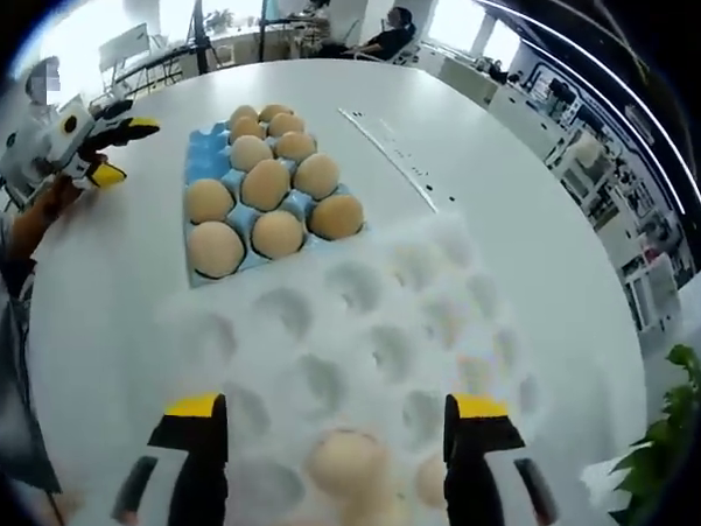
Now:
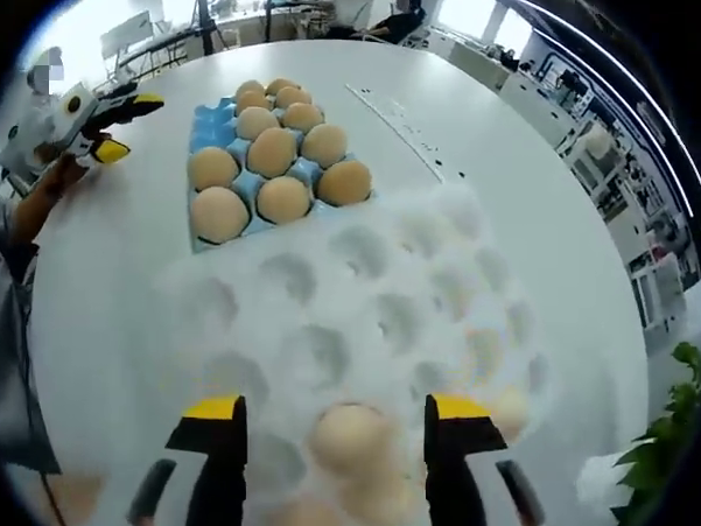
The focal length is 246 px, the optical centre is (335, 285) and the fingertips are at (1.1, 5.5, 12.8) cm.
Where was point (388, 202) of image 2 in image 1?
[381, 235]
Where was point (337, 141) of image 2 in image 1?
[329, 173]
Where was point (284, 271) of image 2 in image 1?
[280, 305]
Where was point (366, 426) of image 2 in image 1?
[360, 452]
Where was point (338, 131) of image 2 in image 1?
[330, 162]
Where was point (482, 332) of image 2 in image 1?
[473, 359]
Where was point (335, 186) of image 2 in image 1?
[328, 220]
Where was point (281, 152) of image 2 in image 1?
[275, 184]
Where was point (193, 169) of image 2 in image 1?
[188, 201]
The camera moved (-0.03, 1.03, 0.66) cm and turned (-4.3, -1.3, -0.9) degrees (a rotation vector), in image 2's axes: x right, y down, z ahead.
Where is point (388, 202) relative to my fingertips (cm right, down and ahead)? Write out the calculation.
Same point in image 1: (381, 235)
Lens distortion: too large to triangulate
Depth ≈ 18.4 cm
Right of the camera ≈ 4.2 cm
Down from the camera ≈ -6.6 cm
From the fingertips = (right, down, depth) - fingertips = (4.2, -6.6, 18.4) - (1.1, 5.5, 12.8) = (3.1, -12.1, 5.6) cm
Between the fingers? no
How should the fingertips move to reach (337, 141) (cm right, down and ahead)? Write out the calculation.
Same point in image 1: (329, 173)
Lens distortion: too large to triangulate
Depth ≈ 18.3 cm
Right of the camera ≈ 0.2 cm
Down from the camera ≈ -12.2 cm
From the fingertips = (right, down, depth) - fingertips = (0.2, -12.2, 18.3) - (1.1, 5.5, 12.8) = (-0.9, -17.7, 5.5) cm
Between the fingers? no
